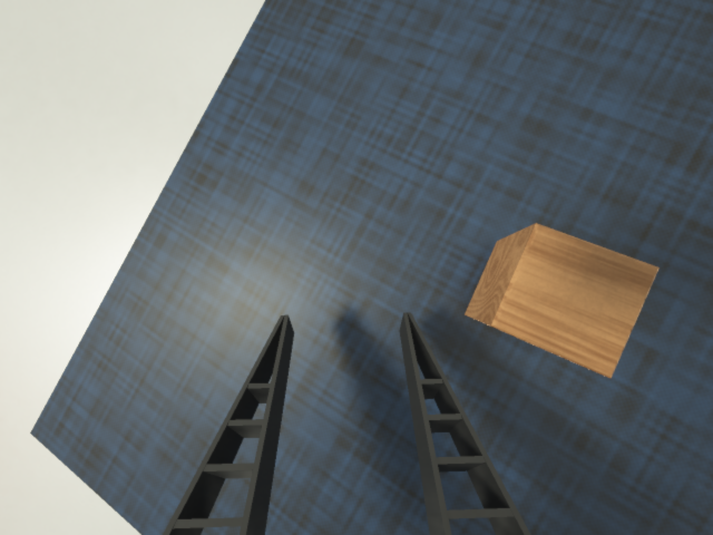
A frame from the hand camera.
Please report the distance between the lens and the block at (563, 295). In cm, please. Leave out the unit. 9.0
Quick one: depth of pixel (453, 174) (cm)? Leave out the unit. 13.9
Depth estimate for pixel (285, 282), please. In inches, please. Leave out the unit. 5.9
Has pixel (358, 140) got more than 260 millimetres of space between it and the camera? No.
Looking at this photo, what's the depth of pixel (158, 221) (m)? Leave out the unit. 0.165
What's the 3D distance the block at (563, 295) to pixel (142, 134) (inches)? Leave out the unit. 9.8
